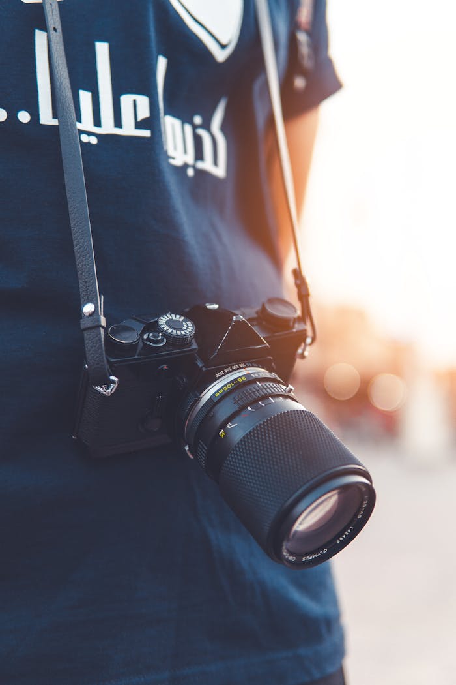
How far does the front lens glass at (323, 520) lie from the point of view of this shot? Somewhere near 16.1in.
Compare the real-world size of the camera at (232, 421) and the aperture ring at (233, 413). Which is larger? The camera.
Determine whether the camera lens at (279, 467) is narrower than 5in. Return a boolean. true
How long is the focus ring at (277, 468) physically? I'd say 2.3in.
Before I go further, how long is the camera lens at (279, 467)? My estimate is 3.9in.
